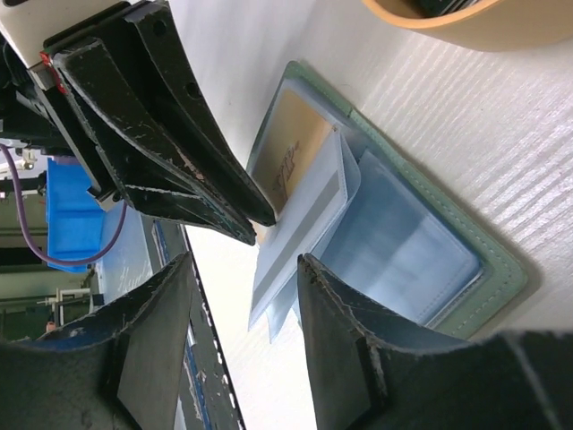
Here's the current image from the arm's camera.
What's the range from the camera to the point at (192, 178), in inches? approximately 7.4 inches
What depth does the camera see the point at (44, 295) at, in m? approximately 4.809 metres
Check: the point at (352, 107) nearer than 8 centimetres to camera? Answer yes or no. no
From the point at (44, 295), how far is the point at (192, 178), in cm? approximately 570.2 centimetres
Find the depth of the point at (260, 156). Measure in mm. approximately 230 millimetres
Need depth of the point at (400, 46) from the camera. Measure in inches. approximately 6.3 inches
